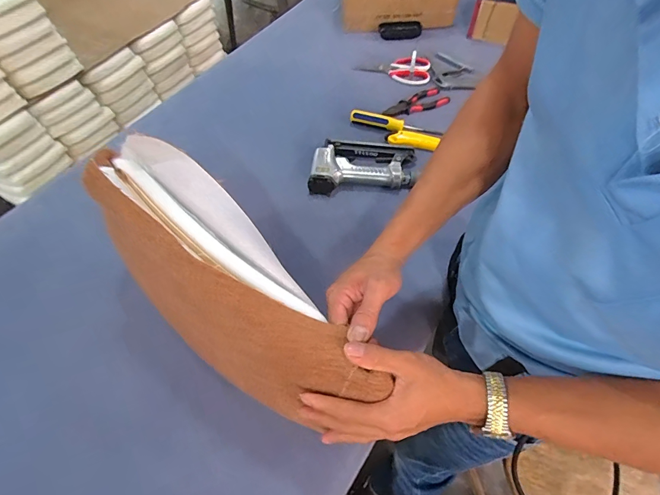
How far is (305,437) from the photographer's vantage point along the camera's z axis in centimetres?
46.8

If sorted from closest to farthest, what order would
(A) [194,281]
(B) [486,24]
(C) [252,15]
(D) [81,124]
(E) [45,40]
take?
(A) [194,281], (B) [486,24], (E) [45,40], (D) [81,124], (C) [252,15]

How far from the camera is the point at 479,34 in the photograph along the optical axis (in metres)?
0.951

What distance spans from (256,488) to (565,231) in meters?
0.433

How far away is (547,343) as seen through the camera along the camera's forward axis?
1.164 feet

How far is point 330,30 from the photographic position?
3.303 ft

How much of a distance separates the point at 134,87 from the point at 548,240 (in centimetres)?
169.6

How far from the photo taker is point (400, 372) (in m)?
0.336

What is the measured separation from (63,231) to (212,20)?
1.490 metres

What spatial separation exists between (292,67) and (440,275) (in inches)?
26.33

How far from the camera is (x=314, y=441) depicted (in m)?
0.466

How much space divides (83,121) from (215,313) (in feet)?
4.558

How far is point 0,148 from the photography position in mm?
1190

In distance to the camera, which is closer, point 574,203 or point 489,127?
point 574,203

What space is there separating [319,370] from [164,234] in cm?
19.9

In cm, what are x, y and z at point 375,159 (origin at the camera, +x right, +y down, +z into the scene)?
(9.0, -17.4, 72.3)

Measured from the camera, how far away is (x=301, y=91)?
92.3cm

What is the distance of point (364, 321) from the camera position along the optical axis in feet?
1.163

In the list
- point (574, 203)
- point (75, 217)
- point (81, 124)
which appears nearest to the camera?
point (574, 203)

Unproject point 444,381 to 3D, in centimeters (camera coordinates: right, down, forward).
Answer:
(10.5, 12.3, 33.5)

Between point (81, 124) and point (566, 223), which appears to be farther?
point (81, 124)

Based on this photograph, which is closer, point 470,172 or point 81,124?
point 470,172

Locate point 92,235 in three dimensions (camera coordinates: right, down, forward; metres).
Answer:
(-0.437, -0.022, 0.672)
